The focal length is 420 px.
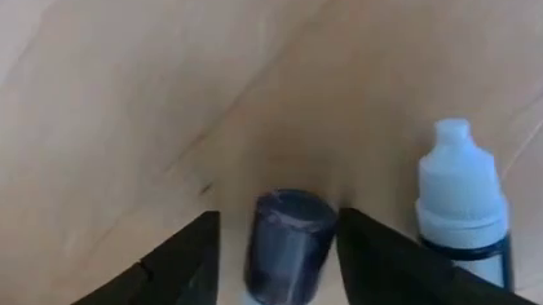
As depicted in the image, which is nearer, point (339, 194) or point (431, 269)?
point (431, 269)

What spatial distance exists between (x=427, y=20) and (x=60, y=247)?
110 mm

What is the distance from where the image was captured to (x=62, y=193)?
0.11m

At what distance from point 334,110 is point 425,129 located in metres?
0.02

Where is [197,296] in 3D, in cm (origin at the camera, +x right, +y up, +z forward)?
(-1.4, -2.6, 7.5)

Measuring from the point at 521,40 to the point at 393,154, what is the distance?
0.117 ft

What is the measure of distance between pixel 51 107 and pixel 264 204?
5.9 cm

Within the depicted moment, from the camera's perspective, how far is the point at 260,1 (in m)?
0.09

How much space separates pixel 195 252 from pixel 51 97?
5.7 centimetres

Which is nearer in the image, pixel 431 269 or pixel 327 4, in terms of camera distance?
pixel 431 269

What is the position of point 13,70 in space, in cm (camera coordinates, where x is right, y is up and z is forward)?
(-6.4, 2.0, 9.7)

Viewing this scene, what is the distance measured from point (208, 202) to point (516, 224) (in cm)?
7.7

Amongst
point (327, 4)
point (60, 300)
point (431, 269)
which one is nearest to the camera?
point (431, 269)

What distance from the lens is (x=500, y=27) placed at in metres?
0.10

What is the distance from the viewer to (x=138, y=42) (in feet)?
0.31

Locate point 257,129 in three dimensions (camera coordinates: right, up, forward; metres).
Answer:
(-0.004, 0.005, 0.102)

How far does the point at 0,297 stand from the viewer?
0.389 feet

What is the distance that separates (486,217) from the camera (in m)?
0.09

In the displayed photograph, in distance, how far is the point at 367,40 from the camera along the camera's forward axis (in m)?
0.10

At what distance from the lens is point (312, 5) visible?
93mm

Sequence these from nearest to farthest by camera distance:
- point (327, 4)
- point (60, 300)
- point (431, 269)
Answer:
point (431, 269) < point (327, 4) < point (60, 300)

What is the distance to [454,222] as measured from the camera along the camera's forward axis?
93 millimetres

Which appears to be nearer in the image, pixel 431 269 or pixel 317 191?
pixel 431 269
